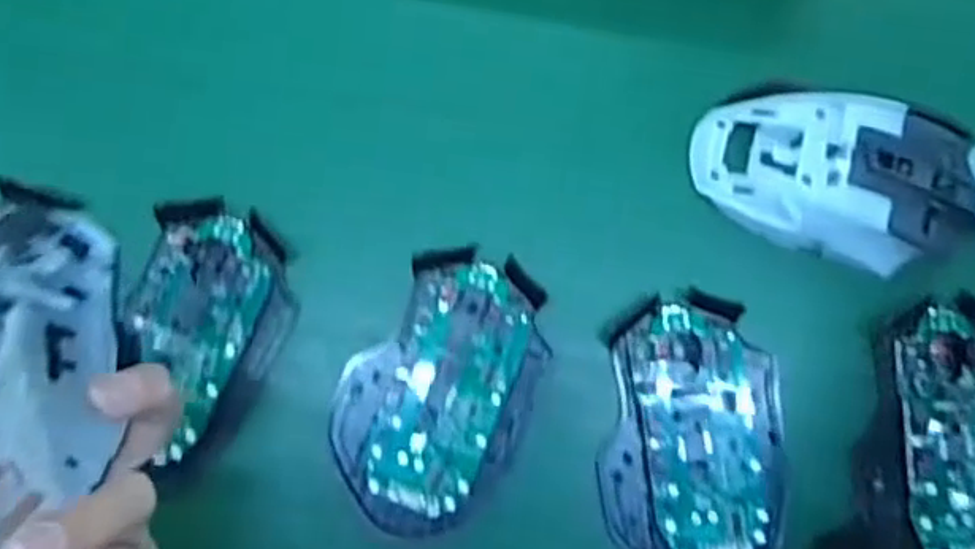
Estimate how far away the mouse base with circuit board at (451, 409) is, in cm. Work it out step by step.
Edge pixels: (520, 267), (363, 514)
Real size ~ 12.0 cm
Apparent size = sqrt((520 - 363)**2 + (514 - 267)**2) = 293 px
Focal length ~ 930 px
Depth = focal length * real size / apparent size = 930 * 12.0 / 293 = 38.1 cm
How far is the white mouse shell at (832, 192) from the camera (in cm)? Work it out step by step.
Edge pixels: (691, 131), (974, 221)
Real size ~ 12.3 cm
Apparent size = sqrt((974 - 691)**2 + (221 - 131)**2) = 297 px
Depth = focal length * real size / apparent size = 930 * 12.3 / 297 = 38.5 cm
